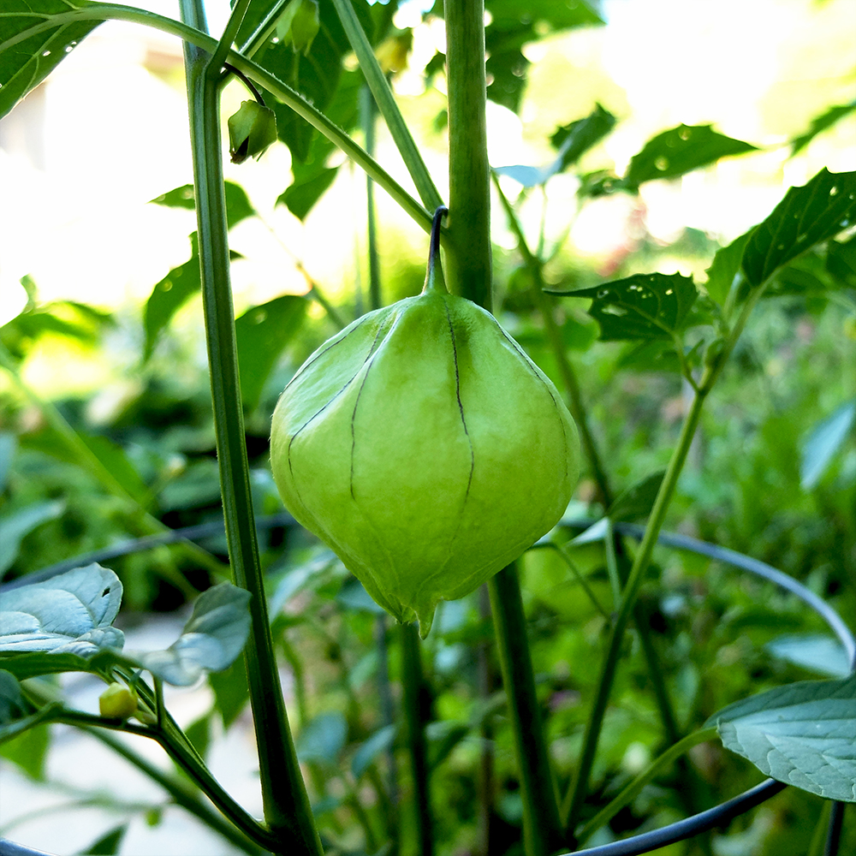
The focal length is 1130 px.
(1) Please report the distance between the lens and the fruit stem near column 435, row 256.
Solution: 0.171 m.
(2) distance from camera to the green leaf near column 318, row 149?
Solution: 0.275 m.
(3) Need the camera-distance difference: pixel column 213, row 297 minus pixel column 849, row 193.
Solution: -0.030 m.
